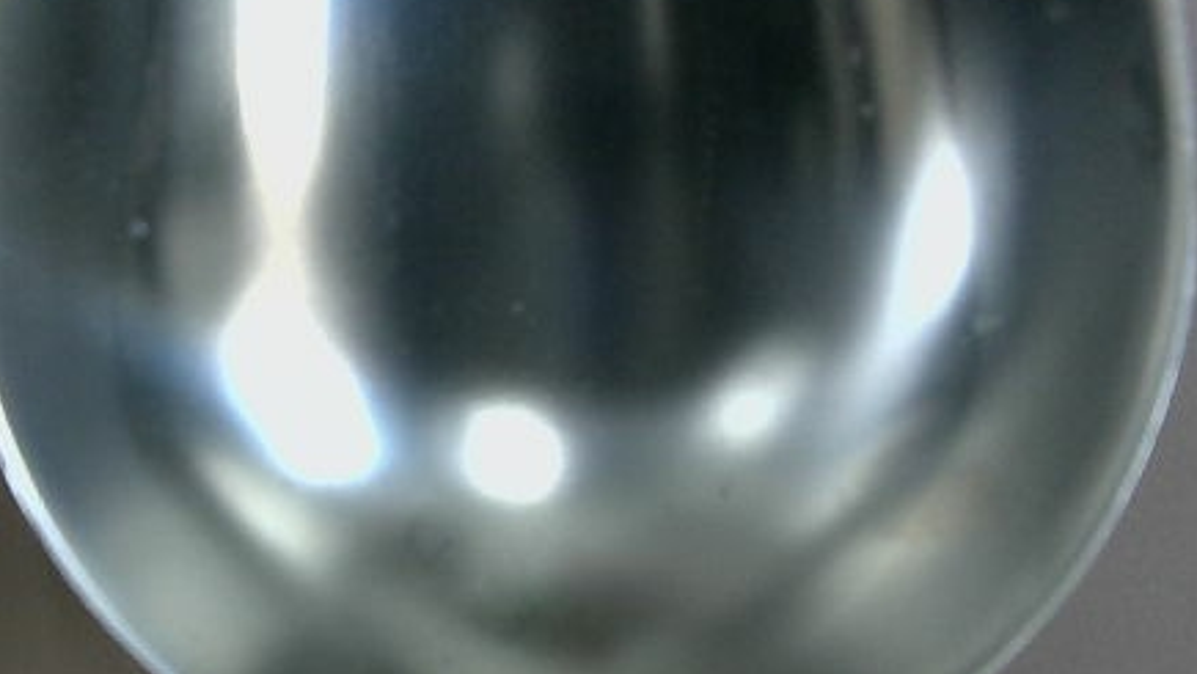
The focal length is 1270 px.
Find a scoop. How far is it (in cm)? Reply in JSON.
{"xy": [576, 331], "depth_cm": 13.3}
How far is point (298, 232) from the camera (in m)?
0.13
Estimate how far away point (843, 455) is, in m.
0.13
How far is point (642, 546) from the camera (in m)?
0.13
